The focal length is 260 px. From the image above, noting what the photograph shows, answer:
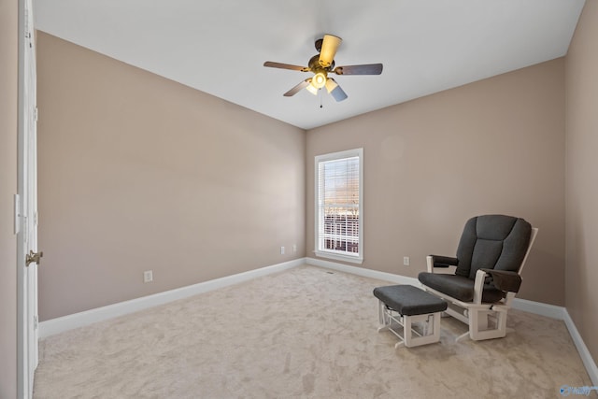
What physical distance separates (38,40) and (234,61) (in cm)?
171

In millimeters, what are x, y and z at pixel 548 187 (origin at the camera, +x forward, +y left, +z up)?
(2773, -2671, 130)

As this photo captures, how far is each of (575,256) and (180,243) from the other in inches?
162

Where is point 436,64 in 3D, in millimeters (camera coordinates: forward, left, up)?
(2867, -1522, 1486)

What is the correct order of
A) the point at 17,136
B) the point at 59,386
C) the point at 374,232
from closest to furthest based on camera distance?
the point at 17,136
the point at 59,386
the point at 374,232

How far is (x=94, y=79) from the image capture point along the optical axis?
2.65 metres

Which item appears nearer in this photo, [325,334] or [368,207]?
[325,334]

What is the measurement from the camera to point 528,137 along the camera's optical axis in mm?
2895

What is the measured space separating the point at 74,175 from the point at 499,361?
13.3 ft

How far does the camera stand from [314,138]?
514 cm

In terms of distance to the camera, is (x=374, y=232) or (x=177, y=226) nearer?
(x=177, y=226)

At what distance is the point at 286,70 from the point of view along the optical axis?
2.96 metres

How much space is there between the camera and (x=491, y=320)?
2473 mm

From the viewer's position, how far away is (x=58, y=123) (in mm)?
2449

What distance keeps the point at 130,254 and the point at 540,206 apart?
453 cm

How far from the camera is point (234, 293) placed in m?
3.44

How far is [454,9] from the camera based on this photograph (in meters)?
2.07

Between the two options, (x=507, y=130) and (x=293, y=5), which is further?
(x=507, y=130)

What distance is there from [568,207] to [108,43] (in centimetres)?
479

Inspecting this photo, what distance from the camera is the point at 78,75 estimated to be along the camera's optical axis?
8.40 ft

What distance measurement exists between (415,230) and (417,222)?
0.11 meters

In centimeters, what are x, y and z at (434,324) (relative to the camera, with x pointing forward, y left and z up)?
(221, -116, -106)

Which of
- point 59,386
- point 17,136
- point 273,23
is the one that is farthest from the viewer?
point 273,23
